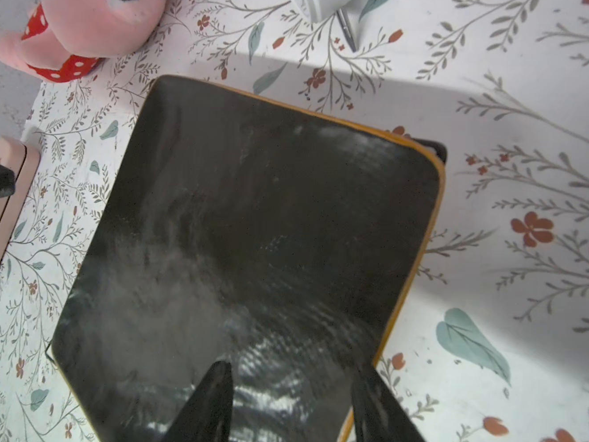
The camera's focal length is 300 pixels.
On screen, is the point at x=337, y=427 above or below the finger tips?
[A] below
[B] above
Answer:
[A] below
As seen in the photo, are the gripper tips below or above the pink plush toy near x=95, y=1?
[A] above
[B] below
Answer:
[B] below
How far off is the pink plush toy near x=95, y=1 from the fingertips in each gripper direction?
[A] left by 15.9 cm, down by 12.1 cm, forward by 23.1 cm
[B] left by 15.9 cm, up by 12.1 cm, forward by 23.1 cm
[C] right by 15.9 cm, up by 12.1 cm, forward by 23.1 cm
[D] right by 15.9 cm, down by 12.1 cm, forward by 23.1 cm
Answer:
[B] left by 15.9 cm, up by 12.1 cm, forward by 23.1 cm
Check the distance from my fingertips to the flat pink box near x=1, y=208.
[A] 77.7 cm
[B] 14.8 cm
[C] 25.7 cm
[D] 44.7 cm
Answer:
[D] 44.7 cm
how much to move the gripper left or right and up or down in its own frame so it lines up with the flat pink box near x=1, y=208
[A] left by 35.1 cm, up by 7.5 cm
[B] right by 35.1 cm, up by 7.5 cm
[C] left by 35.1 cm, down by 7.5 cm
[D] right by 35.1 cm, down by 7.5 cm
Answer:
[C] left by 35.1 cm, down by 7.5 cm
